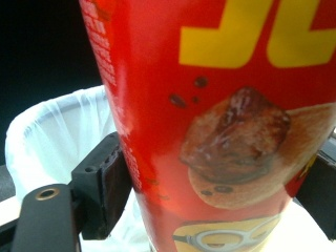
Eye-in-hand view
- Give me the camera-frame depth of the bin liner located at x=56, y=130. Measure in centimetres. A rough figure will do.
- 29 cm
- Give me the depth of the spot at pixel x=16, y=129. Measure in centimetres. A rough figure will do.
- 25 cm
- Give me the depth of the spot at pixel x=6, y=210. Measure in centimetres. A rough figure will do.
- 43 cm
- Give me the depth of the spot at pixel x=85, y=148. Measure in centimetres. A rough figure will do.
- 33 cm
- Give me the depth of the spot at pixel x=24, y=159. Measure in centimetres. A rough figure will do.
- 23 cm
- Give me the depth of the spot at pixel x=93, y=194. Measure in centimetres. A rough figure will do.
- 7 cm
